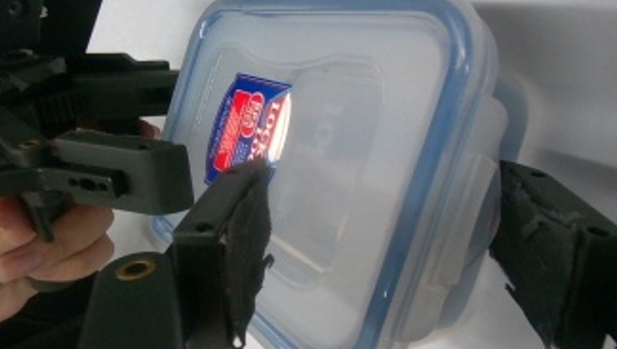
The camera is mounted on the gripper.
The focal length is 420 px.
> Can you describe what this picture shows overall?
A clear plastic food container with a blue-edged lid and a red, white and blue label sits on a pale surface. Black gripper jaws reach in from the bottom and the right, on either side of it. At the left, a person's fingers can be seen next to more black mechanical parts.
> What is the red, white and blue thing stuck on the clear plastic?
It is a brand label or sticker.
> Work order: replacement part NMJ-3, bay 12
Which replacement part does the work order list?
NMJ-3
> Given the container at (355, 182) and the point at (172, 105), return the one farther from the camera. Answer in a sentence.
Of the container at (355, 182) and the point at (172, 105), the more remote from the camera is the point at (172, 105).
